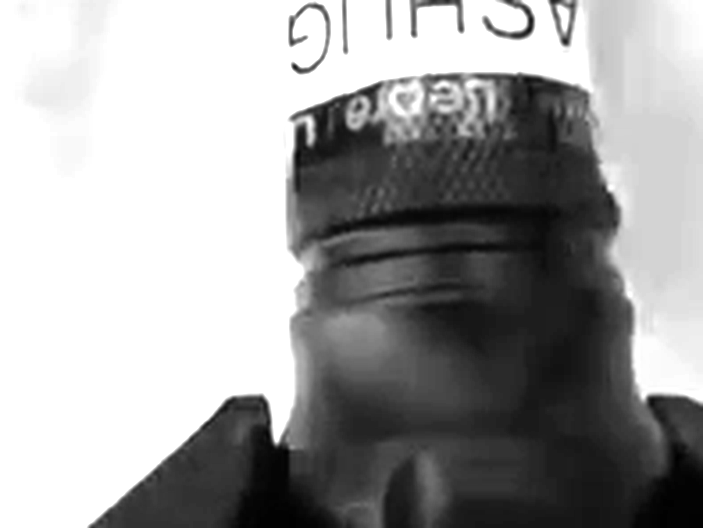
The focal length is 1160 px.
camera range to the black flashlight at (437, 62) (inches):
3
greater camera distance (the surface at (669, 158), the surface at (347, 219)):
surface at (669, 158)
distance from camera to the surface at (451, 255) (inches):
3
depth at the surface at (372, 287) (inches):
3
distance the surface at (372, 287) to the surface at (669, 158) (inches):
2
